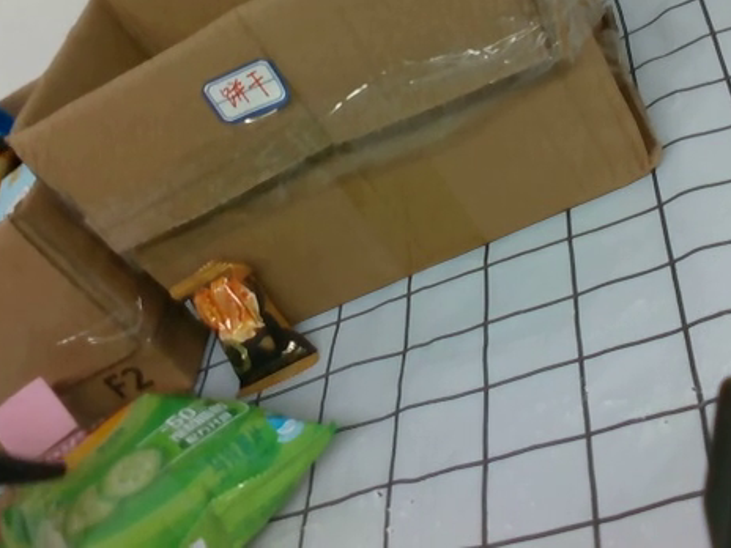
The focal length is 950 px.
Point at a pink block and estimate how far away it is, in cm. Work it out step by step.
Pixel: (32, 421)
Opposite edges: (10, 397), (49, 448)
Span in the image = sqrt((49 - 10)^2 + (448 - 397)^2) = 64 px
Physical span ≈ 3.7 cm
Depth = focal length * physical span / span in the image = 950 * 3.7 / 64 = 54.9 cm
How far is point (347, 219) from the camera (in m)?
0.51
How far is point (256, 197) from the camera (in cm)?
49.1
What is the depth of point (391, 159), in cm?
47.7
